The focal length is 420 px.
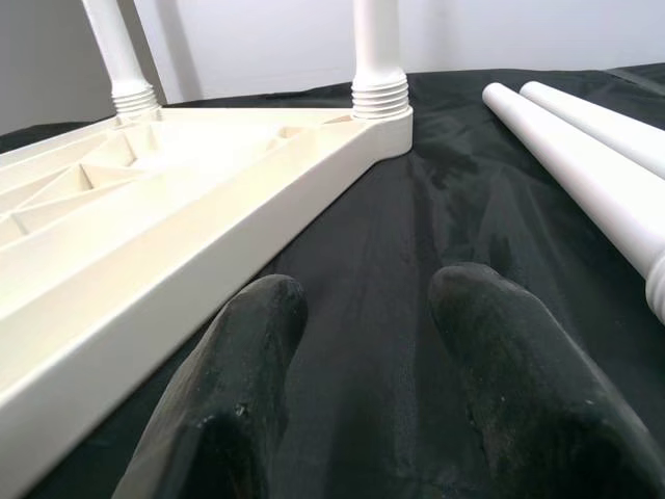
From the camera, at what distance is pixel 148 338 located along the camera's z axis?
15.4 cm

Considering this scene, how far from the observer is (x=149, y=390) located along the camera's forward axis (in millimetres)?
154

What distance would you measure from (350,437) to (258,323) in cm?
7.3

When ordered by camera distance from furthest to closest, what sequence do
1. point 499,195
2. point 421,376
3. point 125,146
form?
point 125,146 → point 499,195 → point 421,376

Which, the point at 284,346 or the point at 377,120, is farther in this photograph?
the point at 377,120

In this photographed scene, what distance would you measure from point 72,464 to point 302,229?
14.6 cm

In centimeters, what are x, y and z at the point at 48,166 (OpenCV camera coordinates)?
(-24.4, -6.5, 36.1)

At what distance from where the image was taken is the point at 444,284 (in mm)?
91

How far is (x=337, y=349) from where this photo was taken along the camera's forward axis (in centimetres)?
15.9

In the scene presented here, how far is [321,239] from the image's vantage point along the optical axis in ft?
0.754

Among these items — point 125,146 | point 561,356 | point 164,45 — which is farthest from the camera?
point 164,45

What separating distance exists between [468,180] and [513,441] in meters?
0.229

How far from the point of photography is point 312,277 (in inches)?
7.95

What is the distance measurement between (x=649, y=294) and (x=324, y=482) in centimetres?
12.6

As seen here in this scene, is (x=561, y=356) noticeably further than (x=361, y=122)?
No

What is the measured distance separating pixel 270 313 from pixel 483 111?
387 mm

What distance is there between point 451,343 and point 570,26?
20.80 inches

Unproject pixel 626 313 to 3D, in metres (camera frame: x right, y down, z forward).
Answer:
(0.108, 0.026, 0.154)

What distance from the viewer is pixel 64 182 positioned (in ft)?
1.051

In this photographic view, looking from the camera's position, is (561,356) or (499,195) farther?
(499,195)

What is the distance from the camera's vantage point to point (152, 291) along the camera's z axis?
0.495 ft

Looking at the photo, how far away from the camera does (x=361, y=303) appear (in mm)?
180

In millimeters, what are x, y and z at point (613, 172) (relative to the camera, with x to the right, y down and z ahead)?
(136, -34, 202)
